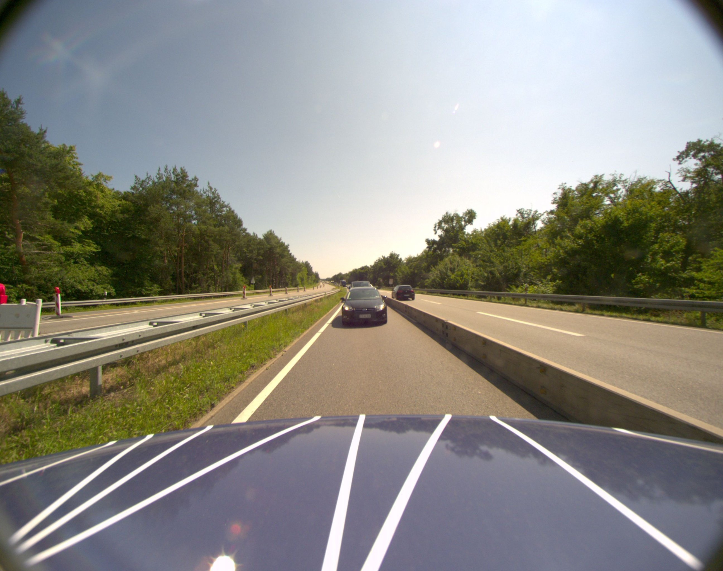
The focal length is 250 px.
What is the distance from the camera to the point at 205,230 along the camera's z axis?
32.5 metres

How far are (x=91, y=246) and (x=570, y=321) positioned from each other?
3770cm

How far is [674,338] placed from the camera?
22.4 feet

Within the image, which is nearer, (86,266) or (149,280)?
(86,266)

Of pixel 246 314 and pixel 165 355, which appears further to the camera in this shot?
pixel 246 314

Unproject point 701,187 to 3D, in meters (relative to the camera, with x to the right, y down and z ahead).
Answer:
(24.06, -7.16, 18.02)

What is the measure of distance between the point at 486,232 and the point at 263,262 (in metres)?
52.5

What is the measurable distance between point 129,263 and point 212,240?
10.4m

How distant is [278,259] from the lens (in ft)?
206

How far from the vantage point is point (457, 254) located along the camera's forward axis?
1812 inches

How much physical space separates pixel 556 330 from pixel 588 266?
9.74m

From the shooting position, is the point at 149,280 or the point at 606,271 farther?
the point at 149,280

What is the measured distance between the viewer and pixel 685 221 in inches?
741

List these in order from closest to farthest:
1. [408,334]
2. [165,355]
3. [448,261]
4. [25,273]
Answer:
[165,355] → [408,334] → [25,273] → [448,261]

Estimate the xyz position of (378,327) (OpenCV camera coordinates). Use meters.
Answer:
(0.60, 1.54, 10.06)

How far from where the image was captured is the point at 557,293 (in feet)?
53.4

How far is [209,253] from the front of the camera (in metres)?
35.3

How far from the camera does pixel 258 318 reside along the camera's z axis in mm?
7054

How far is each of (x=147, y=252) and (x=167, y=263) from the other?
3754mm

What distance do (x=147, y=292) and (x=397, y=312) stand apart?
95.0 ft

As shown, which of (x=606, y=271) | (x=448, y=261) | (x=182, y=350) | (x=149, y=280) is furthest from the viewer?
(x=448, y=261)

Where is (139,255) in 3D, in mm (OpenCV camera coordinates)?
(-23928, -3485, 27241)

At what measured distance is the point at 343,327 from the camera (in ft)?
32.5
